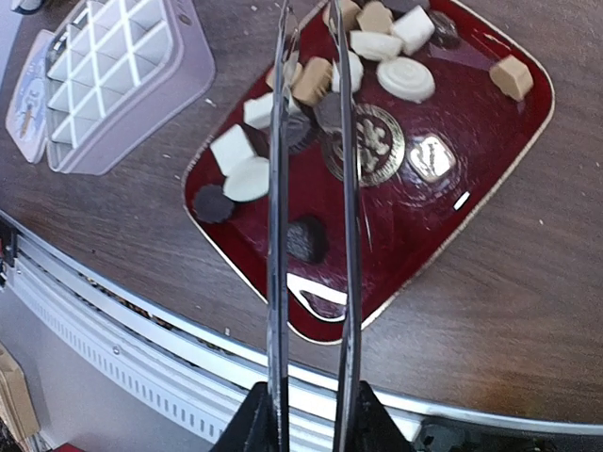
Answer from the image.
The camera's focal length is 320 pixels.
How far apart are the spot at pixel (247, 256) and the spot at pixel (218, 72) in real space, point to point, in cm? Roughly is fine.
15 cm.
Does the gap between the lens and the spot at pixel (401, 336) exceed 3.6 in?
Yes.
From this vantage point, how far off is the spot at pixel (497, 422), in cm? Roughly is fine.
18 cm.
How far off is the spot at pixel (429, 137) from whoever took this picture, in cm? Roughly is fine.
18 cm.
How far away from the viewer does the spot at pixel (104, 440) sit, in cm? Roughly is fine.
33 cm.
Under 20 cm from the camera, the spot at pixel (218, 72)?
No.
